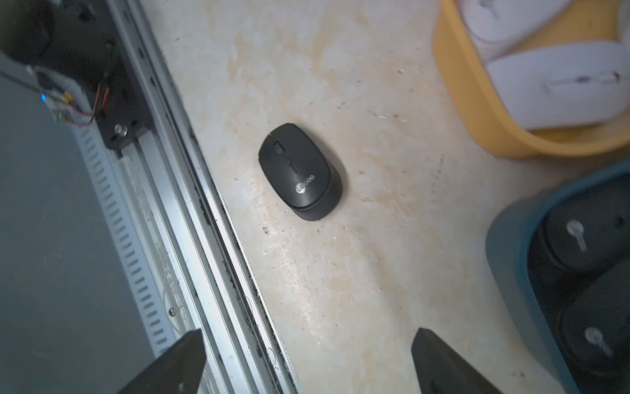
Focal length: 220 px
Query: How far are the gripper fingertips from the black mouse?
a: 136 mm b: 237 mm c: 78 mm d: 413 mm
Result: a: 136 mm
